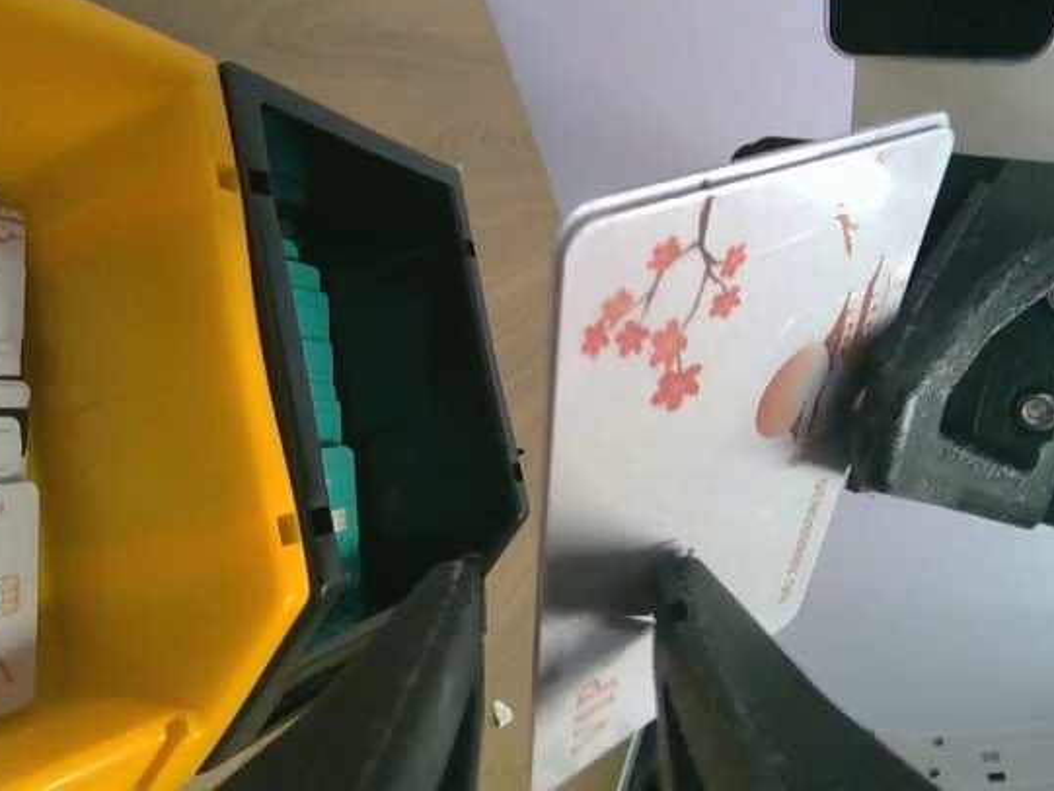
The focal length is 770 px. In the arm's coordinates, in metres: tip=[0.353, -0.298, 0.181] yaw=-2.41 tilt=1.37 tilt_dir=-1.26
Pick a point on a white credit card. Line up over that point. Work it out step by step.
White credit card: pixel (719, 363)
Going straight down, the gripper lands at: (566, 605)
Error right in the image ≈ -0.024 m (as if seen from straight overhead; perspective puts the point's pixel right of the landing spot)
Error up in the image ≈ 0.012 m
Image right, in the arm's axes = (cos(yaw), sin(yaw)) = (cos(-2.41), sin(-2.41)) = (-0.744, -0.668)
Image up, in the arm's axes = (-sin(yaw), cos(yaw)) = (0.668, -0.744)
Move = error right × image right + error up × image up = -0.024 × (-0.744, -0.668) + 0.012 × (0.668, -0.744) = (0.026, 0.007) m
New position = tip + move = (0.353, -0.298) + (0.026, 0.007) = (0.379, -0.291) m
Distance to move = √(0.026² + 0.007²) = 0.027 m
Lined up before the move (within 0.02 m)? 0.027 ≥ 0.02, so no
